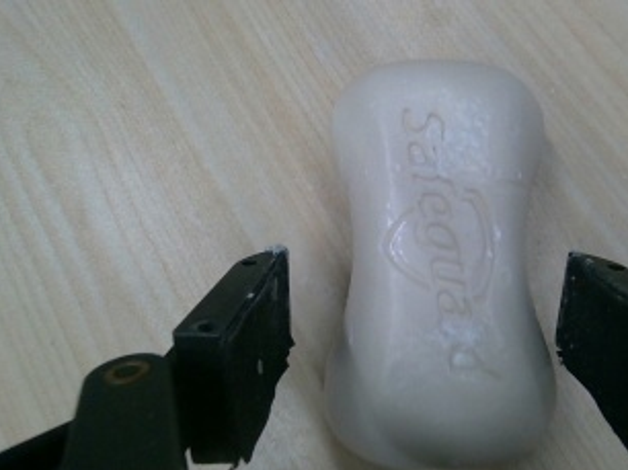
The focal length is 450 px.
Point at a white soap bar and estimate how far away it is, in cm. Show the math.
Position in the image: (440, 278)
Endpoints: (426, 60), (443, 466)
Span in the image = √((443 − 426)² + (466 − 60)²) = 406 px
Real span ≈ 9.0 cm
Distance from the camera = focal length × real span / span in the image = 450 × 9.0 / 406 = 10.0 cm
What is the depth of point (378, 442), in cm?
9.5
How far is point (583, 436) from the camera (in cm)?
11.6
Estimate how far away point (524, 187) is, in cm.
9.8
